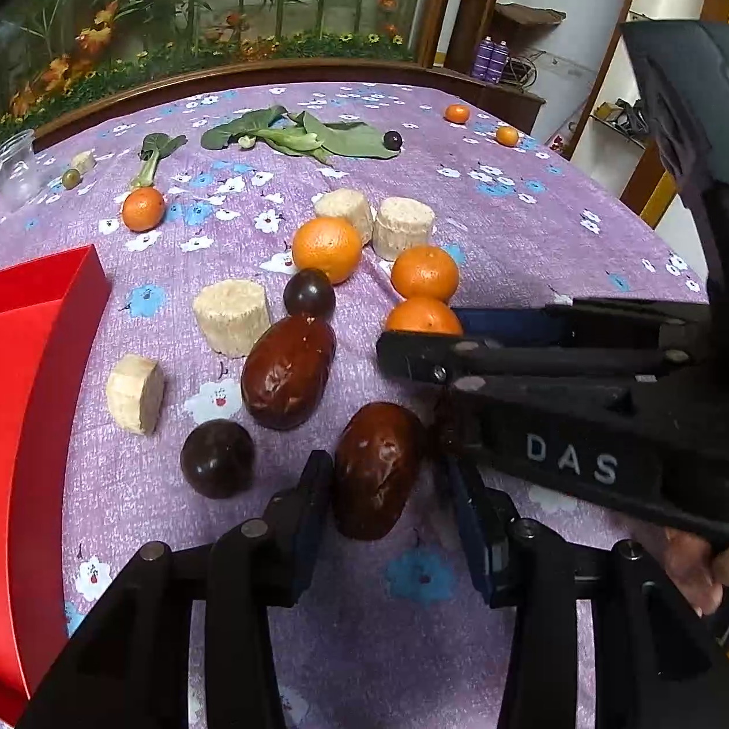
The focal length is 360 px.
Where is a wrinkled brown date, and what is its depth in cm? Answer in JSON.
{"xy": [285, 373], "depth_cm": 12.0}
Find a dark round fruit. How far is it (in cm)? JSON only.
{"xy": [218, 454], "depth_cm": 10.3}
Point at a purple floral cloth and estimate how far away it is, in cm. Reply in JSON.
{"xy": [391, 639], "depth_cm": 9.3}
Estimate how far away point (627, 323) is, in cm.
11.1
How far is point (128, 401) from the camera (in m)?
0.10
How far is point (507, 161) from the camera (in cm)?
36.4
